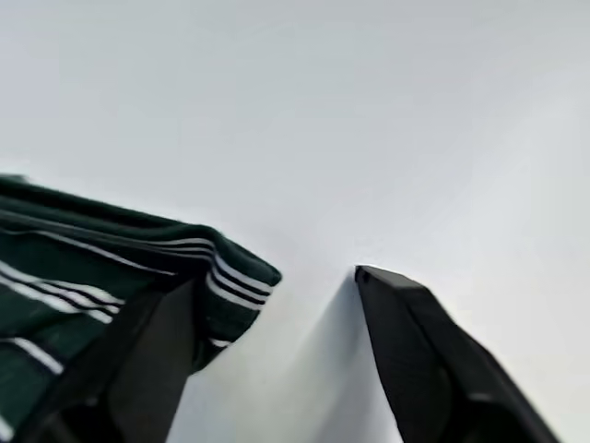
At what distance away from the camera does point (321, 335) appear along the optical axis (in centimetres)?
9.6

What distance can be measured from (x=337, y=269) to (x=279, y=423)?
5.4 cm

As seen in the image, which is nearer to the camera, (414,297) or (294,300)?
(414,297)

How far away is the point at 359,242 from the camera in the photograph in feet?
0.35

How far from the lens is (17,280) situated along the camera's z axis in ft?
0.30

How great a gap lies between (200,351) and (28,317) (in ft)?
0.19

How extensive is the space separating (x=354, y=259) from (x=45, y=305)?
0.10 m

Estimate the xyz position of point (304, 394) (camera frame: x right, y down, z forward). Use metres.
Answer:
(0.004, 0.050, 0.091)

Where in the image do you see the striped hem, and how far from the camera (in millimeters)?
[74, 258], 93 millimeters

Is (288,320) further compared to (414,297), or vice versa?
(288,320)

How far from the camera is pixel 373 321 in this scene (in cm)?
8.1

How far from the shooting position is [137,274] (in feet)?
0.30

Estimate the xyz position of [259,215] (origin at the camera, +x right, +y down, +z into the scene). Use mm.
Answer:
(-13, -10, 107)

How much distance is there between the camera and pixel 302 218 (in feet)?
0.35

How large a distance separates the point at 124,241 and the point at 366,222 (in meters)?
0.09

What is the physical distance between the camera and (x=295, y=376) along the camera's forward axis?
0.304ft

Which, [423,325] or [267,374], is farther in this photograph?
[267,374]

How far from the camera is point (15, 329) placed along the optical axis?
0.287 ft
